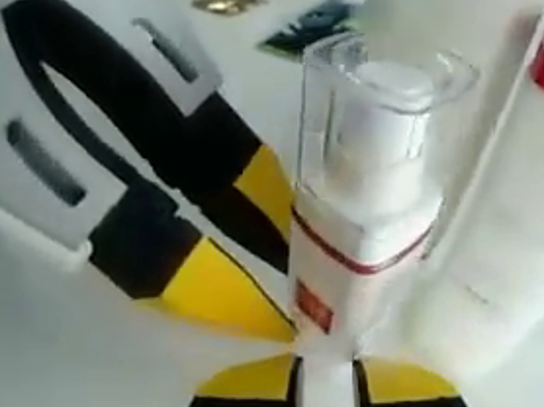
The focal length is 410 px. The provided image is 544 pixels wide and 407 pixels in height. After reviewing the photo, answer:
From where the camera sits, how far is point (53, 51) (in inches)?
4.27

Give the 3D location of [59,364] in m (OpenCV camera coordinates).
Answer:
(-0.091, 0.068, 0.149)

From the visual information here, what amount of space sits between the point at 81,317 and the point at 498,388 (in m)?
0.18

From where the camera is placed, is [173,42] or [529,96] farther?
[173,42]

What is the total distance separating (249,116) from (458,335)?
187mm

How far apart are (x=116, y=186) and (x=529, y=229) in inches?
4.03

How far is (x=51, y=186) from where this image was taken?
0.291ft

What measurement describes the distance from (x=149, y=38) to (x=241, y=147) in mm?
45

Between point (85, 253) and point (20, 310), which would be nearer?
point (85, 253)

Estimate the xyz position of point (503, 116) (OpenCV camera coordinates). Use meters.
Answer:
(0.056, -0.021, 0.088)

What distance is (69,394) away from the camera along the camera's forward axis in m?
0.14

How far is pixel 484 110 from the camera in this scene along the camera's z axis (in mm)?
97

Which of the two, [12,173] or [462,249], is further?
[462,249]

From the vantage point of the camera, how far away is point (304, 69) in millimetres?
309

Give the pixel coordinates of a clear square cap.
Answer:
(366, 194)

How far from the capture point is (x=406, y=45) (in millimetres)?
101

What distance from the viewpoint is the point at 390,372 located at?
0.319 ft

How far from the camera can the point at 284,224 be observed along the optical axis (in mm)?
129
